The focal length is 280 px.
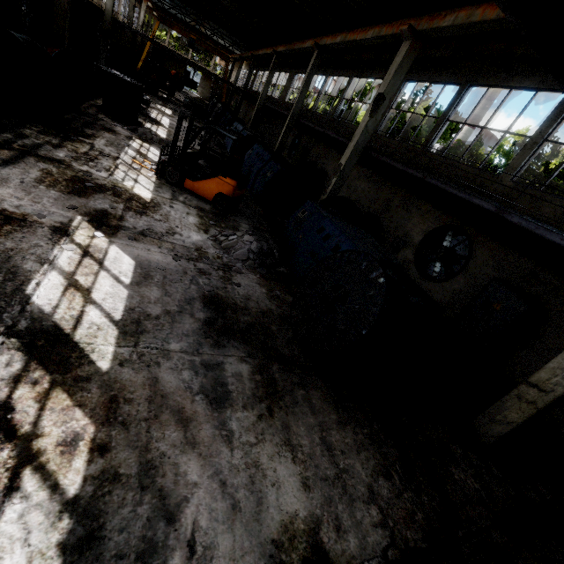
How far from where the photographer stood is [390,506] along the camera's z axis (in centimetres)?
376

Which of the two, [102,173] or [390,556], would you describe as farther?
[102,173]

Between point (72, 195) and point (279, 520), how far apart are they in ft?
24.4

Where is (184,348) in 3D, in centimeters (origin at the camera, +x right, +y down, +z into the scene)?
(-150, 103, 436)

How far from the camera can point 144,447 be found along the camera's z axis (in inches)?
120

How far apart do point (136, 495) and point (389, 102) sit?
18.0 metres

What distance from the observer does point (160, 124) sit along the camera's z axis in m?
17.2

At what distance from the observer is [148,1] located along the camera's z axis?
110ft

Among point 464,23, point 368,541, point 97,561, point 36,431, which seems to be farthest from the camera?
point 464,23

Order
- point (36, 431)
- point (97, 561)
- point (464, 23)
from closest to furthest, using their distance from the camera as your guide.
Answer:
1. point (97, 561)
2. point (36, 431)
3. point (464, 23)

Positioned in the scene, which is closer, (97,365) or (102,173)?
(97,365)

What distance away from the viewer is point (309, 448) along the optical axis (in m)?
3.91

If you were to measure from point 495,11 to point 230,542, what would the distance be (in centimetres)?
1217

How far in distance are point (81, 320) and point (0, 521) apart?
228cm

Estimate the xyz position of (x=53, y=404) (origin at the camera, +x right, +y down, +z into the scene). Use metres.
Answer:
(-2.43, 1.31, 3.00)

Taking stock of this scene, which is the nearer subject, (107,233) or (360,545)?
(360,545)

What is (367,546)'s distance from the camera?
3230mm

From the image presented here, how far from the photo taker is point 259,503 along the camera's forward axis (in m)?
3.10

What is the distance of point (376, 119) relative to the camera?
11.1 metres

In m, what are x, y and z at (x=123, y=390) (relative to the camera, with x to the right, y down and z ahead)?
(-1.93, 1.33, 3.44)

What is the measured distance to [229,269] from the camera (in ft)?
22.6

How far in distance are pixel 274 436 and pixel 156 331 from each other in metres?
2.34

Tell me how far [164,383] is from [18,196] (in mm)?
5088
